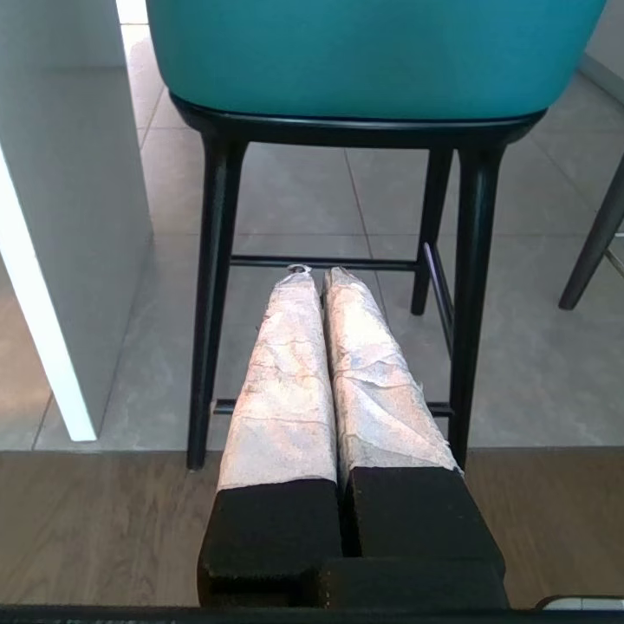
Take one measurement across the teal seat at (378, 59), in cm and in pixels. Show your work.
True span: about 35.6 cm
Edges: (158, 59), (578, 59)
Span in pixels = 578 - 158 = 420 px
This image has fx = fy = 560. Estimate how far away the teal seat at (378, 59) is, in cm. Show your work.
Distance from the camera = focal length * true span / span in pixels = 560 * 35.6 / 420 = 47.5 cm
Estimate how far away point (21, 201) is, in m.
0.600
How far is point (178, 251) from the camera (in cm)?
128.1
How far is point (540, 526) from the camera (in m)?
0.795
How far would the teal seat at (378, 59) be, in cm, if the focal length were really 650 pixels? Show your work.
Distance from the camera = focal length * true span / span in pixels = 650 * 35.6 / 420 = 55.1 cm
